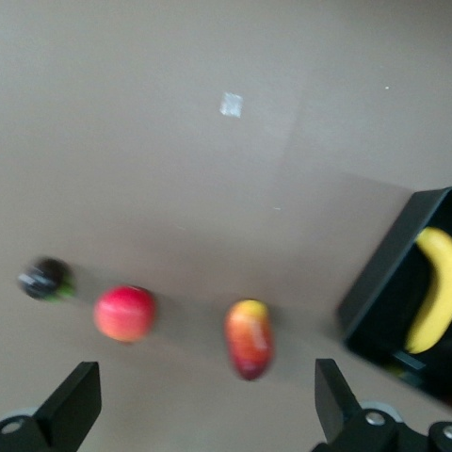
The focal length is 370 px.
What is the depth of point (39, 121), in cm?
53.1
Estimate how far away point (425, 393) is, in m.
0.500
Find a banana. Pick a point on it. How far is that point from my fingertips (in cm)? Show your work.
Where the fingertips would meet: pixel (209, 368), depth ≈ 16.4 cm
Banana: pixel (438, 311), depth ≈ 51.0 cm
Ahead = object depth - fingertip depth = 51.0 - 16.4 = 34.6 cm
Right of the fingertips ≈ 30.0 cm
Down from the fingertips ≈ 5.2 cm
Distance = sqrt(ahead^2 + right^2 + down^2) = sqrt(34.6^2 + 30.0^2 + 5.2^2) = 46.1 cm
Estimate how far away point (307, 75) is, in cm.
50.1
